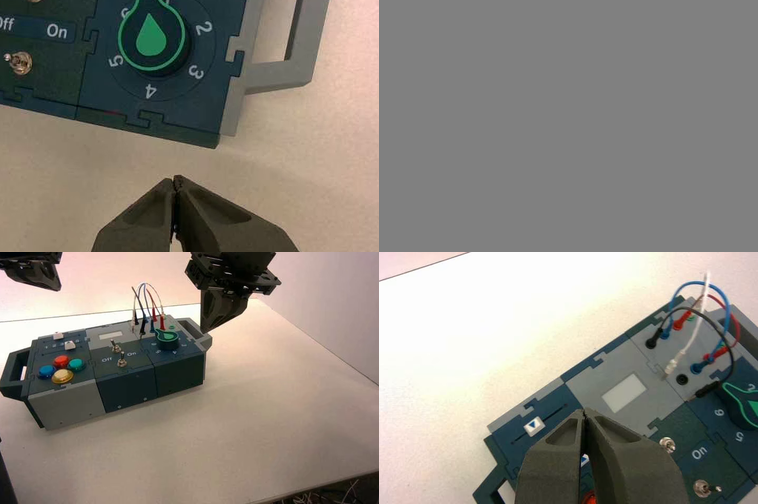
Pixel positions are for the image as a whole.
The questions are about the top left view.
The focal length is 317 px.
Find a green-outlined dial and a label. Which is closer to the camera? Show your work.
Green-outlined dial: pixel (152, 36), depth: about 18.7 cm
Label: pixel (30, 28), depth: about 22.8 cm
Compare the depths: 18.7 < 22.8
Answer: green-outlined dial
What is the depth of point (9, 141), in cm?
33.2
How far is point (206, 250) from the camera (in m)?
0.088
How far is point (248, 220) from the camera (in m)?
0.090
